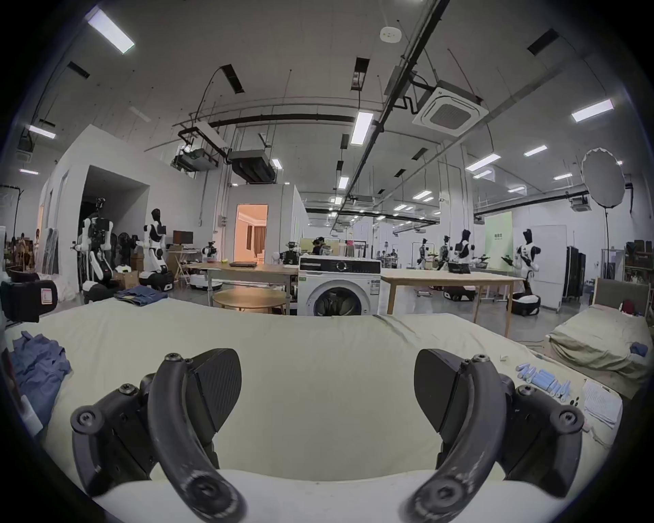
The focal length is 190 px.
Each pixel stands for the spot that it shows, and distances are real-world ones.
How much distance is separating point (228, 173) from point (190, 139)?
1972 millimetres

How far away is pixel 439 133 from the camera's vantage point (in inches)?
190.82

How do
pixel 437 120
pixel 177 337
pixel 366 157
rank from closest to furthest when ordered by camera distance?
pixel 177 337 < pixel 437 120 < pixel 366 157

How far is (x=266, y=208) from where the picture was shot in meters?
6.281

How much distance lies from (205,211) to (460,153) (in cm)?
910.7

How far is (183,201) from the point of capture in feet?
14.792

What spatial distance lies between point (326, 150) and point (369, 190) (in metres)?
2.824

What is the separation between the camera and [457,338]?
620mm

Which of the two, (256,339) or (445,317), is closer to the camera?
(256,339)

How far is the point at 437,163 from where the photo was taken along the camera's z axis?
5.976m

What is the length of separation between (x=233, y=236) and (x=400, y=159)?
24.527 ft

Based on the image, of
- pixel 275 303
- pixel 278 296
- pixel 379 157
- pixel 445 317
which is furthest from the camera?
pixel 379 157

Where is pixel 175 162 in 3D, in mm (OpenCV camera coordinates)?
(-4448, -2917, 4059)

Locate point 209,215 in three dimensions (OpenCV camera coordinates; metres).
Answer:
(-3.677, -1.438, 5.255)

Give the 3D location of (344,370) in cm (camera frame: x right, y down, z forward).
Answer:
(4.7, 29.2, 46.4)

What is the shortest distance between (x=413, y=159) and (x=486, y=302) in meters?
6.655

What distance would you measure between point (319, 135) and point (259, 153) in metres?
2.819

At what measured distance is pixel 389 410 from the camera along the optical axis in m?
0.304

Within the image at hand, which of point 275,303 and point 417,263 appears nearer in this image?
point 275,303

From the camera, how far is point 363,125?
315.4 cm

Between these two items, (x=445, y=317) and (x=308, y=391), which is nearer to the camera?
(x=308, y=391)

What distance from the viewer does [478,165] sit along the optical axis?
3.615 metres

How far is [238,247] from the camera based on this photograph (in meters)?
6.465
